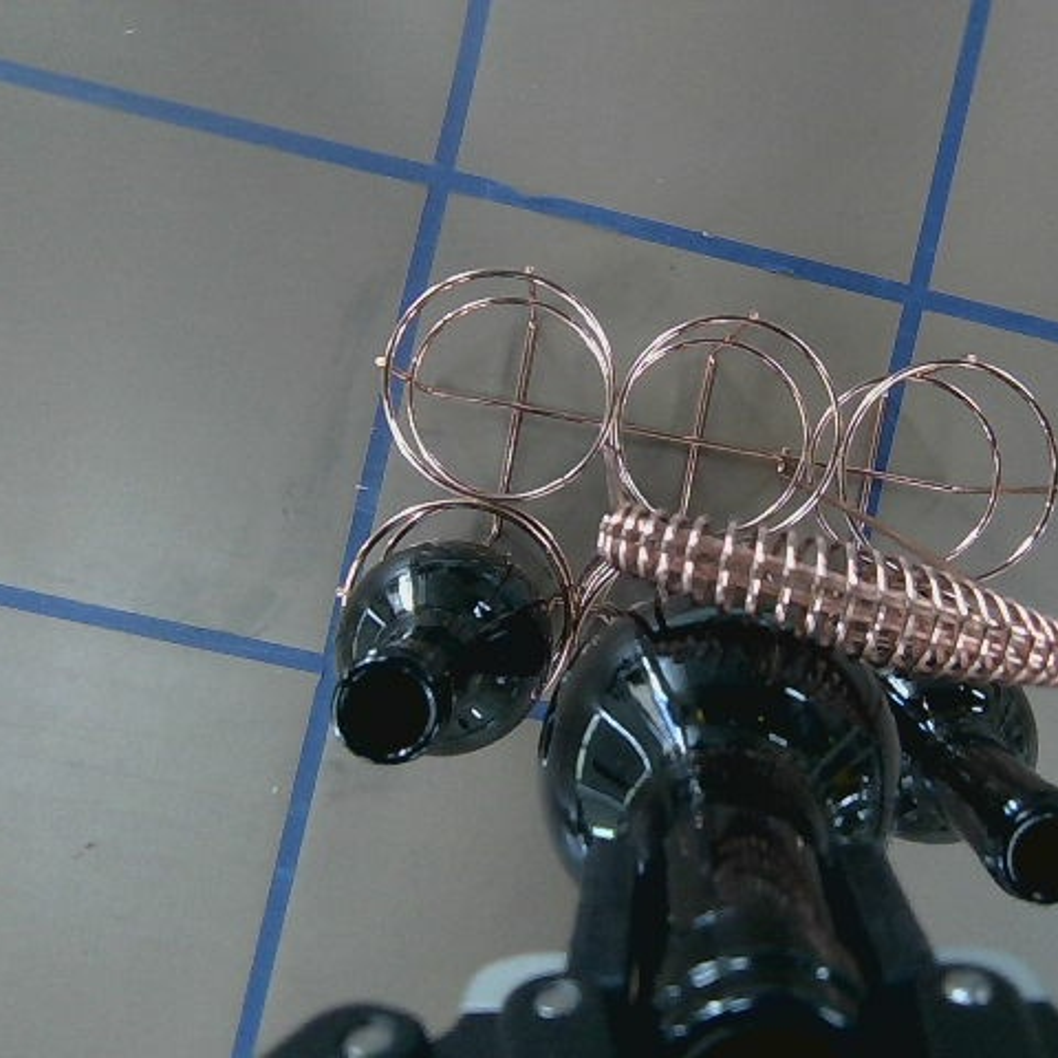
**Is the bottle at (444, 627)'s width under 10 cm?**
Yes.

